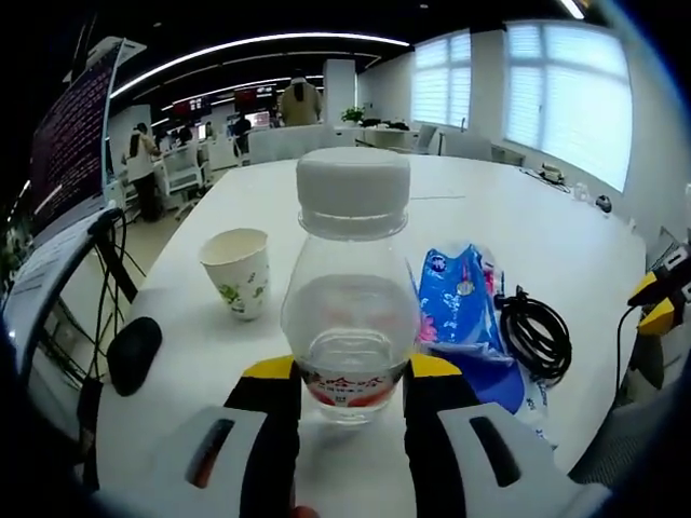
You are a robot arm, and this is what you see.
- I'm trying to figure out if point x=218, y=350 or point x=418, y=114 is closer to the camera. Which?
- Point x=218, y=350.
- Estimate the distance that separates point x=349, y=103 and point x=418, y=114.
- 7.2 feet.
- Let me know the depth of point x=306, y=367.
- 0.3 feet.
